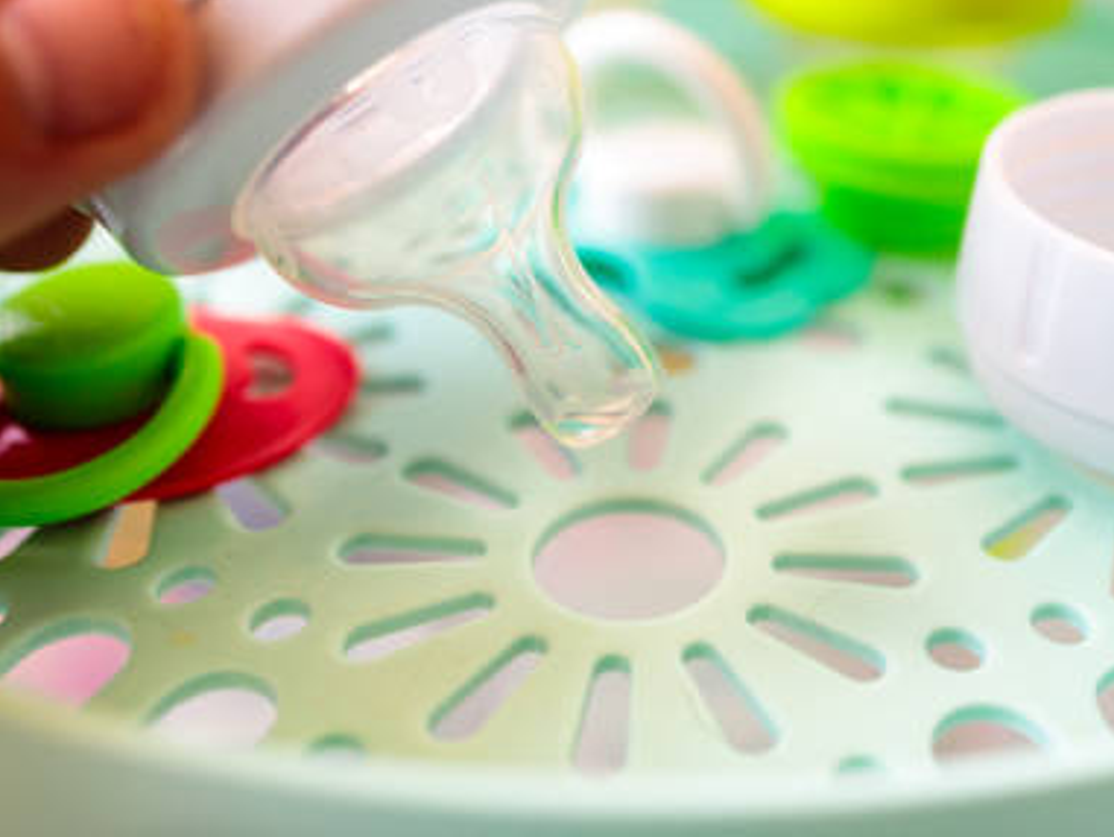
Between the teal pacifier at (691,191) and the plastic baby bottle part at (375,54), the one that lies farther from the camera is the teal pacifier.
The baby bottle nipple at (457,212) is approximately 3.0 cm in width.
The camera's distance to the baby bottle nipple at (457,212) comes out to 19.9 cm.
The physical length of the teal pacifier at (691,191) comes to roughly 4.5 cm.
